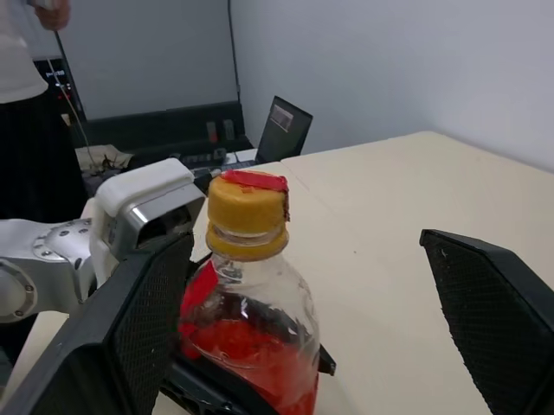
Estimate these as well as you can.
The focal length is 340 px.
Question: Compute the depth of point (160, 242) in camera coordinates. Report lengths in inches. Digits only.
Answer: 3.4

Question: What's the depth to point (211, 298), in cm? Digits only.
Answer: 13.6

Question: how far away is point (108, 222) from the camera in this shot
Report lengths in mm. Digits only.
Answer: 153

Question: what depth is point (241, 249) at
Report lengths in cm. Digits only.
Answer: 11.9

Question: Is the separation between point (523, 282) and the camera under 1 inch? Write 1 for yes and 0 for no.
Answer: 0

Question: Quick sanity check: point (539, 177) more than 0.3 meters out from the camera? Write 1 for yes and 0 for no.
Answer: 1

